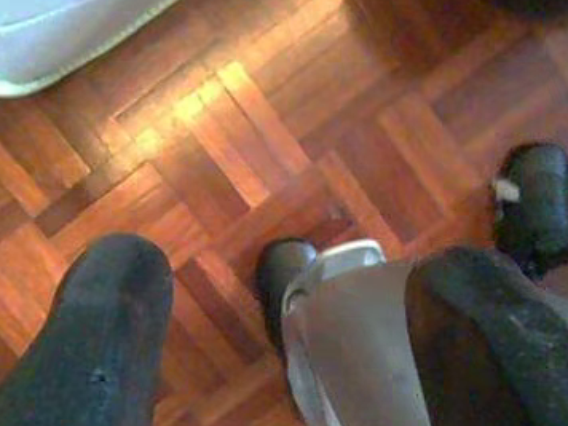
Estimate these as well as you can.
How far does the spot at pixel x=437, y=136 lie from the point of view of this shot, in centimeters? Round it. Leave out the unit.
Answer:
67
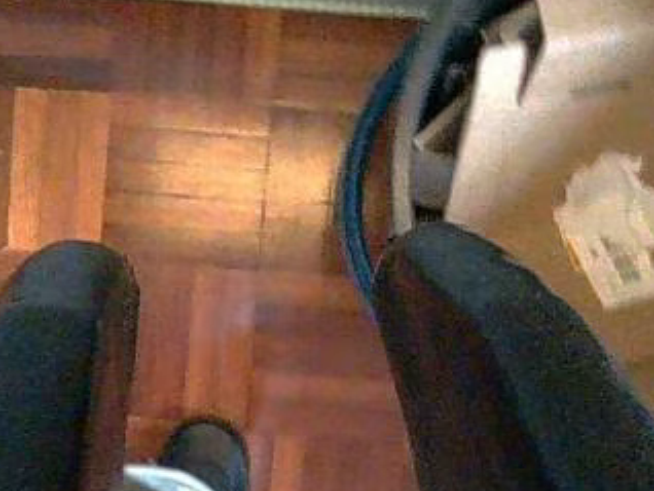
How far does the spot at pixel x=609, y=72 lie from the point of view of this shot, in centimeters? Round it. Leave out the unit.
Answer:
45
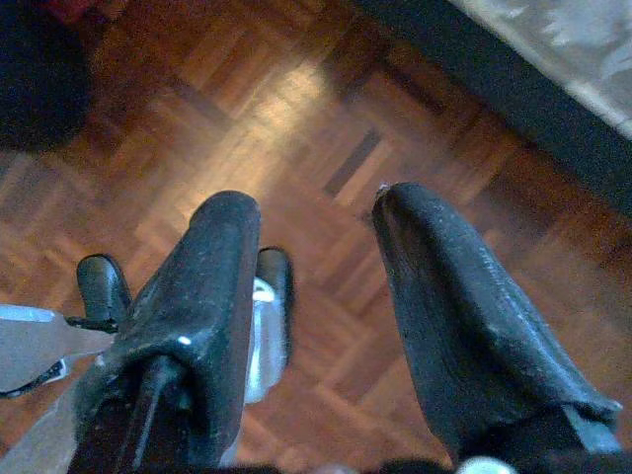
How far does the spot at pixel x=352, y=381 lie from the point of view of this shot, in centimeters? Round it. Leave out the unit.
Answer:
68
